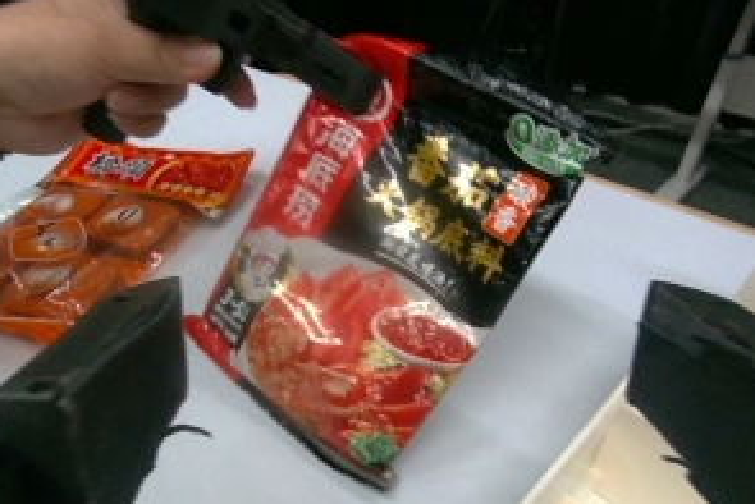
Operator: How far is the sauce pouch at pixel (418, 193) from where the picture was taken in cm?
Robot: Approximately 26.8 cm
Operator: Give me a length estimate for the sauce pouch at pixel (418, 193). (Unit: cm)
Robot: Approximately 20.0 cm
